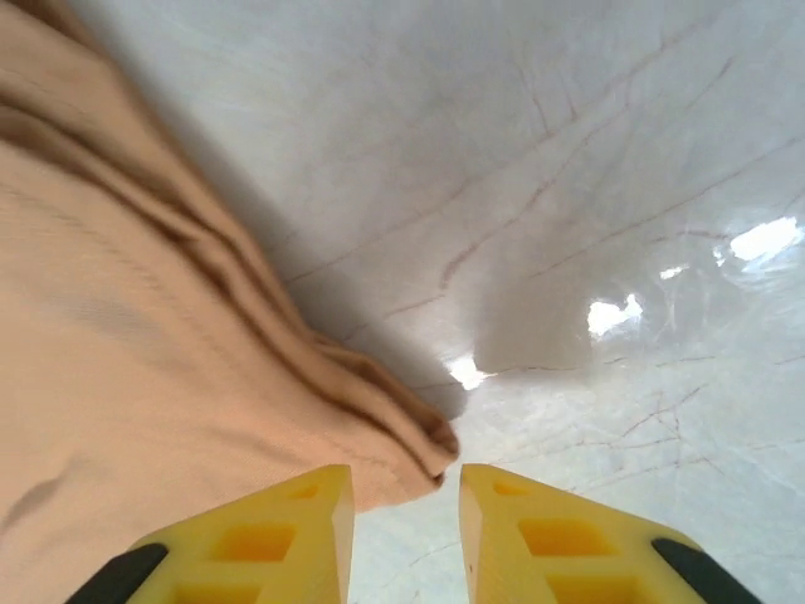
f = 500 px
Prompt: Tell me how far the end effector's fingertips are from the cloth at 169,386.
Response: Something like 6.4 centimeters.

